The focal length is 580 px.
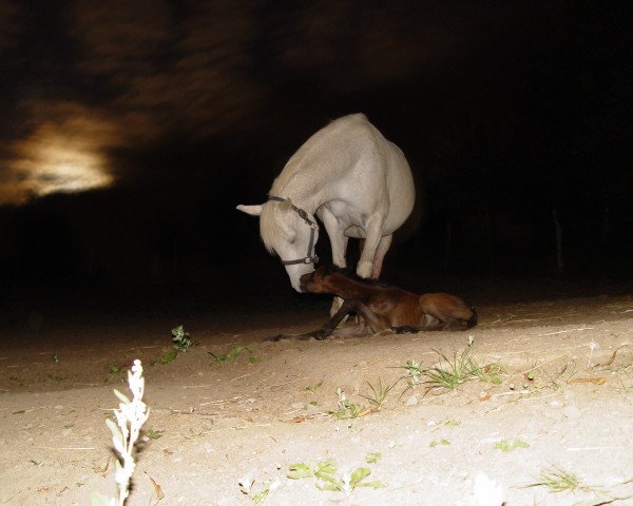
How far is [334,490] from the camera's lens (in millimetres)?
2141

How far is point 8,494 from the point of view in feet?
8.41

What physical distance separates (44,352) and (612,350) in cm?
646

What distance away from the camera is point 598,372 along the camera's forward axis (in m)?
2.92

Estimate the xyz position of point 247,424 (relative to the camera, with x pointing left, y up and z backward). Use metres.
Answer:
(0.38, -0.94, -3.15)

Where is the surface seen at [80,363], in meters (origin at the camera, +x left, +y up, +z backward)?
(2.47, -1.15, -6.02)

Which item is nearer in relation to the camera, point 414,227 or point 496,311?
point 496,311

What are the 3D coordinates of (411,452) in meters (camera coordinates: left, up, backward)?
(-0.39, -0.81, -2.34)

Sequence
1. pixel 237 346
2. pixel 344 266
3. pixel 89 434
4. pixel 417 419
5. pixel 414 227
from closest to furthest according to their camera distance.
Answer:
pixel 417 419 < pixel 89 434 < pixel 237 346 < pixel 344 266 < pixel 414 227

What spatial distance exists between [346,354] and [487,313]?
13.5ft

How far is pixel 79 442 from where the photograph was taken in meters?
3.10

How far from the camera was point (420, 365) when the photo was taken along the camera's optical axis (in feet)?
11.2

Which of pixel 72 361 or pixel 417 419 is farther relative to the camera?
pixel 72 361

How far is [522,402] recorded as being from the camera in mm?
2609

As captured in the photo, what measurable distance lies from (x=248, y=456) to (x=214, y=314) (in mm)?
9128

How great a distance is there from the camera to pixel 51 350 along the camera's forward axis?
7.38 meters

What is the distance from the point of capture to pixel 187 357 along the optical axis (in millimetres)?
5648

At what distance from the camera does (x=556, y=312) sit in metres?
6.82

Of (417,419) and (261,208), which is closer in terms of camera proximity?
(417,419)

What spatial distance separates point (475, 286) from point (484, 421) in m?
12.6

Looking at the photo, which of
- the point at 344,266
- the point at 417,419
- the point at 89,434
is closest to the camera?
the point at 417,419

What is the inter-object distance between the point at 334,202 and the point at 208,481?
15.0ft

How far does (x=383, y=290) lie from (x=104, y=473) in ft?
13.5
